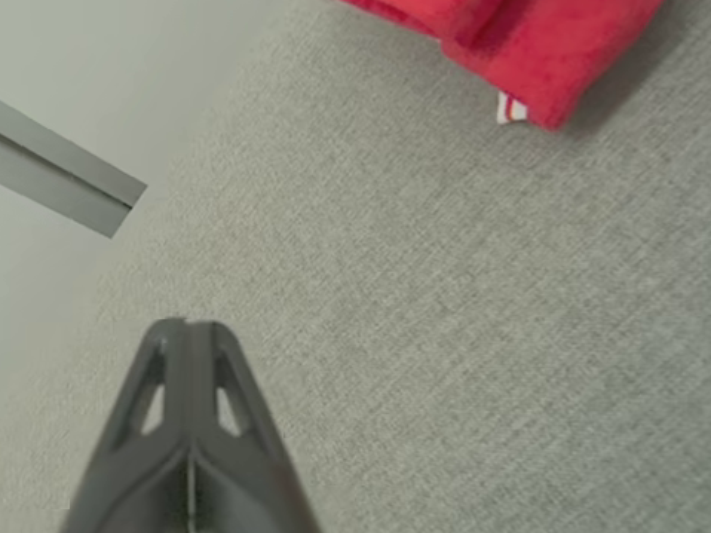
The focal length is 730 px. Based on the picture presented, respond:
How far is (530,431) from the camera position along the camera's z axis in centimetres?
17.7

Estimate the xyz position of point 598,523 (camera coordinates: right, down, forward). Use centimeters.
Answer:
(4.7, 5.1, 16.0)

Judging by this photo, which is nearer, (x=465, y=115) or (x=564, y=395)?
(x=564, y=395)

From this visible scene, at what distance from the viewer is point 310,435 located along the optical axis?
0.220m

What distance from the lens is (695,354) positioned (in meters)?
0.161

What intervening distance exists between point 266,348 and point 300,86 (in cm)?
12.5

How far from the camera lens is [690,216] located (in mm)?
173

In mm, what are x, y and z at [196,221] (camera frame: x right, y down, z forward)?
(-75, -22, 347)

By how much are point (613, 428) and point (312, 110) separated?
183 mm

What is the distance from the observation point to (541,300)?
0.189 m

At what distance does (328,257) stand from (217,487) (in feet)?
0.603

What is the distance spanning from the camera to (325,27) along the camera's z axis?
32.9cm

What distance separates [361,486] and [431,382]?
33 mm

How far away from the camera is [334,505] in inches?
8.05

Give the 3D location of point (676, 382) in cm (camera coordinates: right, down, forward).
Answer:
(6.0, 2.3, 16.2)

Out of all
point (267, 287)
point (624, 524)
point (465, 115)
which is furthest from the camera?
point (267, 287)

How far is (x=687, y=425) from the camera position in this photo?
157 millimetres

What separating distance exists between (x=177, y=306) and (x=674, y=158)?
0.675 ft

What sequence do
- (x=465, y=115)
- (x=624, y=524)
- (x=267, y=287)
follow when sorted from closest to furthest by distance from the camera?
(x=624, y=524) → (x=465, y=115) → (x=267, y=287)

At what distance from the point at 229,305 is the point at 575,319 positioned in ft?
0.473

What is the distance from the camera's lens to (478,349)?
7.66 inches
